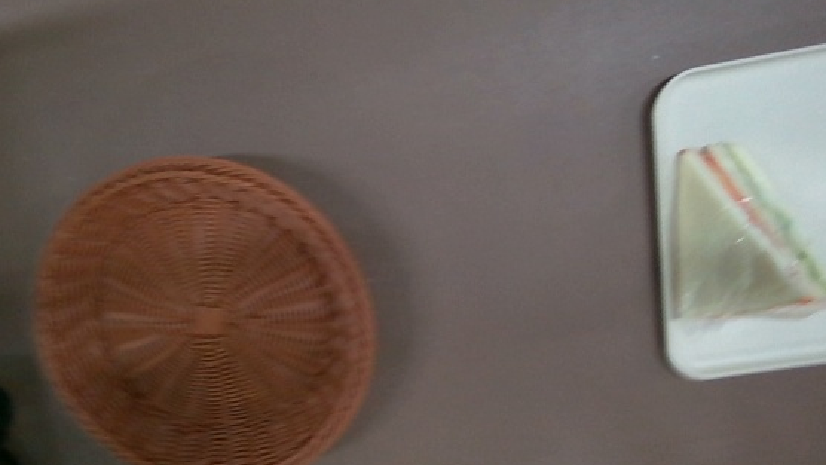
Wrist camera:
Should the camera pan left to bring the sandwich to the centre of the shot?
no
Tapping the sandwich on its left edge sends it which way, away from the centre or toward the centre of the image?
away from the centre
